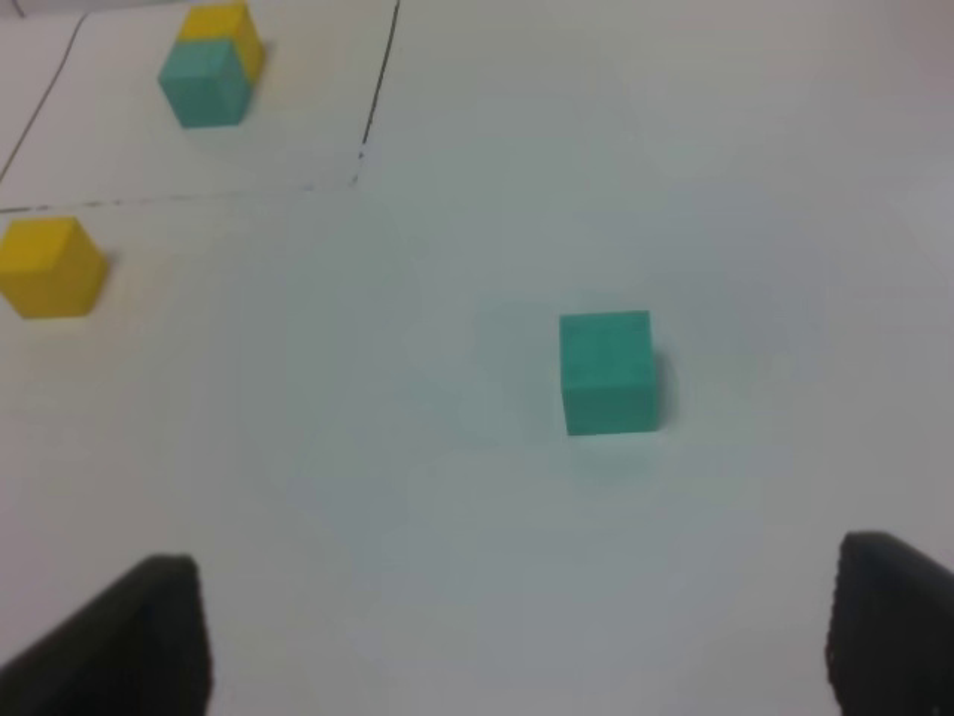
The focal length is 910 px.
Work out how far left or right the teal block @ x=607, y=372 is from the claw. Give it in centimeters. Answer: right by 6.0 cm
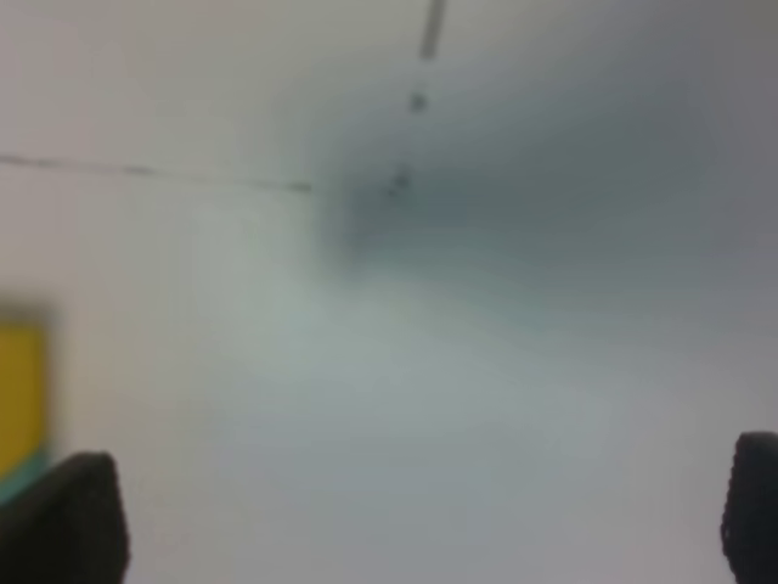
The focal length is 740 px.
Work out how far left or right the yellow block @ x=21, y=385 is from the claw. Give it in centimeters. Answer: left by 11.1 cm
